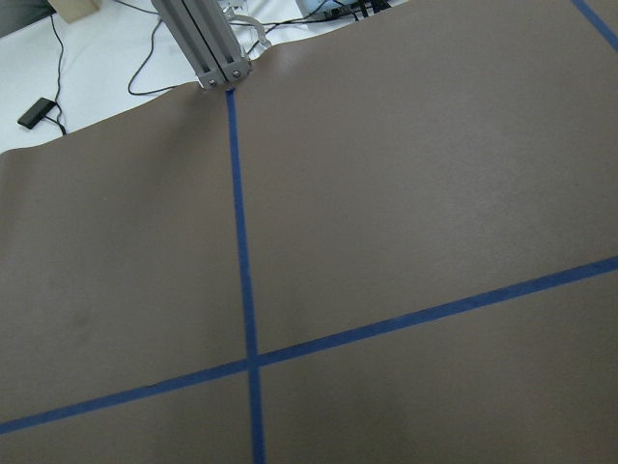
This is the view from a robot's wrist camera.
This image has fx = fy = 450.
Prompt: From where this photo was taken, how far away is pixel [537, 66]? Use cm.
Response: 45.2

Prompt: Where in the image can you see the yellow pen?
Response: Not in this picture.

